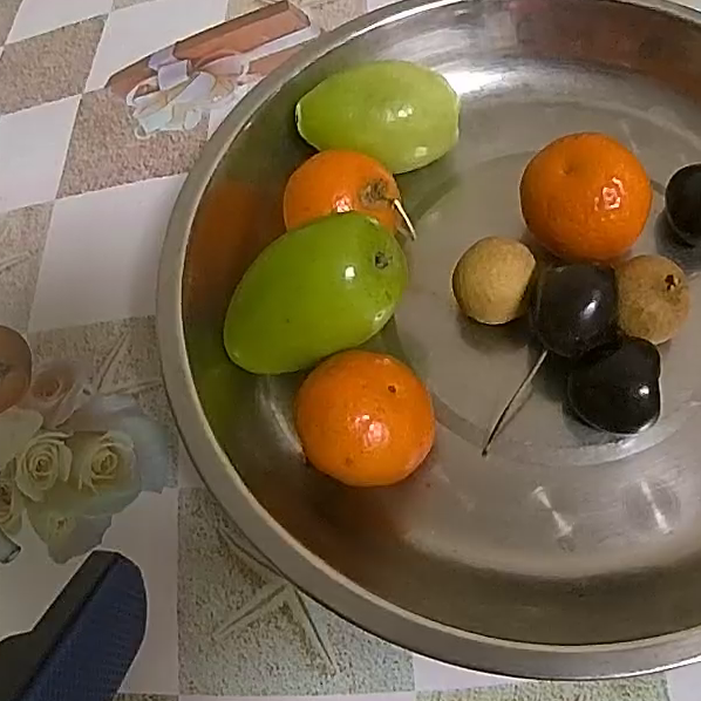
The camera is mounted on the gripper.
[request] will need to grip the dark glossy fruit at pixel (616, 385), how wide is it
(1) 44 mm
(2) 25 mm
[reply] 2
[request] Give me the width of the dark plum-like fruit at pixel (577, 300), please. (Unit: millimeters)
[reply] 23 mm
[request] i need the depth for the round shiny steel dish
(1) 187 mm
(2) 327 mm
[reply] 1
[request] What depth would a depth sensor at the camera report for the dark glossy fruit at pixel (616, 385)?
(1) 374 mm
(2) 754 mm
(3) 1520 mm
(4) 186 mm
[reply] 4
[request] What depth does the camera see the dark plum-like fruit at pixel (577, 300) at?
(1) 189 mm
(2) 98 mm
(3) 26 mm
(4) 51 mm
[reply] 1
